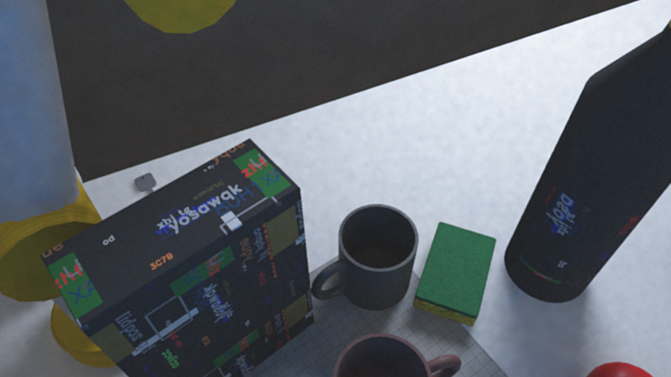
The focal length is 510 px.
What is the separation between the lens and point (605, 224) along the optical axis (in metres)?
0.41

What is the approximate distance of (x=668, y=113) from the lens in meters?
0.33

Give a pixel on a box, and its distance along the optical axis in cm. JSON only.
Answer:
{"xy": [194, 274], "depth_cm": 32.0}

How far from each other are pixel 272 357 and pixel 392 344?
0.423ft

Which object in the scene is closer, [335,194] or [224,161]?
[224,161]

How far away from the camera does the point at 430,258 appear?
20.71 inches

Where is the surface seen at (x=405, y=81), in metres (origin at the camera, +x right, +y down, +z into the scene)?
(0.102, -0.156, 0.738)

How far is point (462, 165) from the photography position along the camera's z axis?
25.08 inches

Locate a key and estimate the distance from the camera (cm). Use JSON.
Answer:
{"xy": [145, 182], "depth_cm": 62.0}

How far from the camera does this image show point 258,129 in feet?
2.23

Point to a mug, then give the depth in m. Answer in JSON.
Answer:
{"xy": [375, 248], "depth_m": 0.558}

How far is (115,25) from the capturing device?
633 millimetres

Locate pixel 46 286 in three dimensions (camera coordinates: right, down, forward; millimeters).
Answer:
(-209, 71, 369)

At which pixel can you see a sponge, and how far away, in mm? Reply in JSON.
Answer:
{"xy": [455, 273], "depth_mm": 514}

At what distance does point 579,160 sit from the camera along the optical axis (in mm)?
385

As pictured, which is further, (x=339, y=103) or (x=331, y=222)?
(x=339, y=103)

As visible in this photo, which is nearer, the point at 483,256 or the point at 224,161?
the point at 224,161

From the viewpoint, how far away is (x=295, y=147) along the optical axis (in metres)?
0.66

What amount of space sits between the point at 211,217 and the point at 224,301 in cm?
7.6

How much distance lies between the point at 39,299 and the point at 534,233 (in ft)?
1.36

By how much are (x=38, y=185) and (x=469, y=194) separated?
1.477ft
